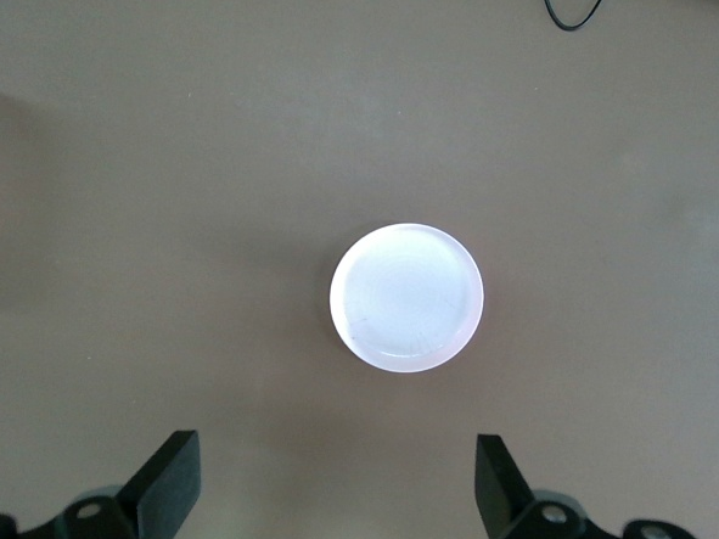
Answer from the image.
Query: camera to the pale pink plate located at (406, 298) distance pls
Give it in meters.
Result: 0.581 m.
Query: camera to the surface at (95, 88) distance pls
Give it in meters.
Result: 0.545 m.
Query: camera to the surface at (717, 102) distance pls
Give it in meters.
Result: 0.538 m.
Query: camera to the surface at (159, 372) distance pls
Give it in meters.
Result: 0.609 m.
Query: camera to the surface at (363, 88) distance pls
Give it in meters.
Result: 0.541 m.
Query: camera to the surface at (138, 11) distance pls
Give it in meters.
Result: 0.529 m.
